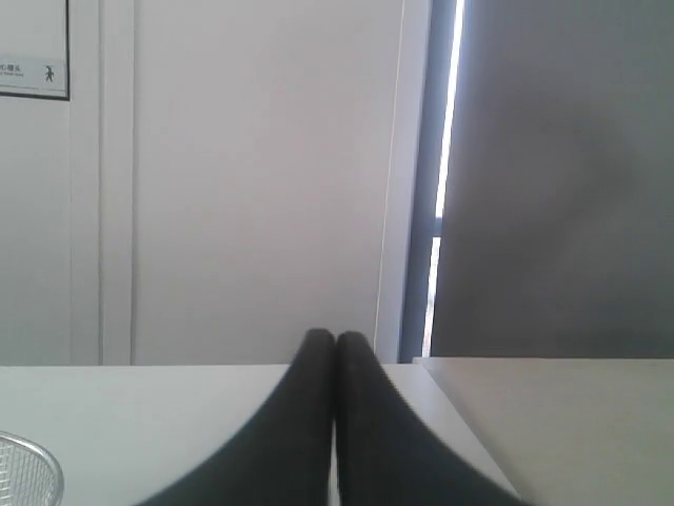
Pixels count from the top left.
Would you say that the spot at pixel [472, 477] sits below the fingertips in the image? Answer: Yes.
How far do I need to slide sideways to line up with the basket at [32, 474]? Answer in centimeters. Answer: Left 24.3 cm.
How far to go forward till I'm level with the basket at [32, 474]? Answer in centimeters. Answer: 22.8 cm.
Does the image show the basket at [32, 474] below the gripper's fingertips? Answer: Yes.
